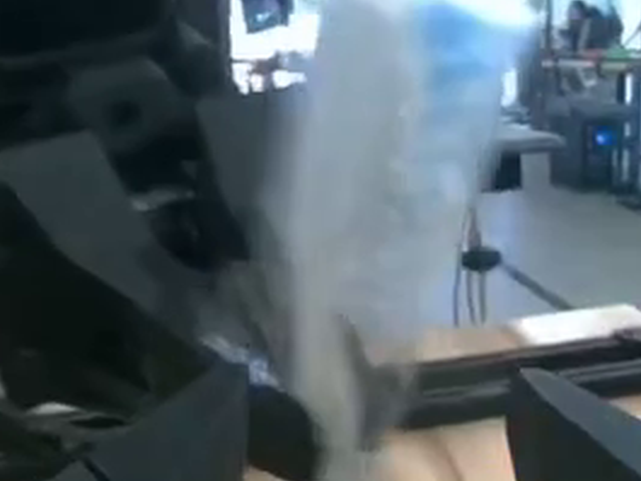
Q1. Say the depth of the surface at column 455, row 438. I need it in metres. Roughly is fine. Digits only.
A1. 0.55

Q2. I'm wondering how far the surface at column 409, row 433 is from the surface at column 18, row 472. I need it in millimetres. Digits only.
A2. 270

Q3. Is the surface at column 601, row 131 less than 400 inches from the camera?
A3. Yes

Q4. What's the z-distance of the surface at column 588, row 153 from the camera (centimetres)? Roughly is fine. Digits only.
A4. 465

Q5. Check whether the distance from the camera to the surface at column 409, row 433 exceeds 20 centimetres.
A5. Yes

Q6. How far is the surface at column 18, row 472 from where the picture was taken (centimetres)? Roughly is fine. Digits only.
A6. 52

